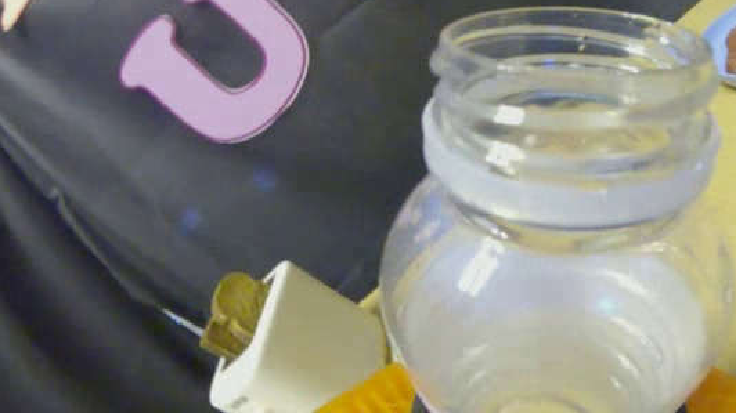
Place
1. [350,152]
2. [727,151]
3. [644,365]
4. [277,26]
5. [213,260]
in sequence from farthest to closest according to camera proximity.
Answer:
[213,260] > [350,152] > [277,26] > [727,151] > [644,365]

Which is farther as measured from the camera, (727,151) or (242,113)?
(242,113)

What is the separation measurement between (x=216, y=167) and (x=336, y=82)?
0.267 metres

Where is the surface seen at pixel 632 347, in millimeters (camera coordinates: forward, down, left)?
(66, 30, -43)

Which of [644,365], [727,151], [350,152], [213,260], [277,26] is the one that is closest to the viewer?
[644,365]

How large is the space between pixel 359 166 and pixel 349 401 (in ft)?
2.110

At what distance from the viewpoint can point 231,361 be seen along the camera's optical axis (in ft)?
1.425

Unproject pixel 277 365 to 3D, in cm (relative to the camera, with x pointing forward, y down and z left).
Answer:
(37.4, 15.5, 9.1)

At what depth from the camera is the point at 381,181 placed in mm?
757

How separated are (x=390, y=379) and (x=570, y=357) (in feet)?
0.237

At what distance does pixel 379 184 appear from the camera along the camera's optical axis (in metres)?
0.758

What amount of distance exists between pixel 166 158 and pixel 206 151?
88 millimetres

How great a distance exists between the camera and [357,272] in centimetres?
82.9

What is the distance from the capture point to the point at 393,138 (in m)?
0.723

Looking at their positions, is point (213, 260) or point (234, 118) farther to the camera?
point (213, 260)

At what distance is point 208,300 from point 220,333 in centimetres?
45.6

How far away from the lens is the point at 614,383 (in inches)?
2.66

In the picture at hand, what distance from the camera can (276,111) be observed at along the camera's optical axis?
711 millimetres

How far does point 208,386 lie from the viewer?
79.8 centimetres

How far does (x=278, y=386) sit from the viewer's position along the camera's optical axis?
0.369m

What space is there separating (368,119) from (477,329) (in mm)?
659

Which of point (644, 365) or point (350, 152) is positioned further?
point (350, 152)

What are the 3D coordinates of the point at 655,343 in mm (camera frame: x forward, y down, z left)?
(65, 29, -47)
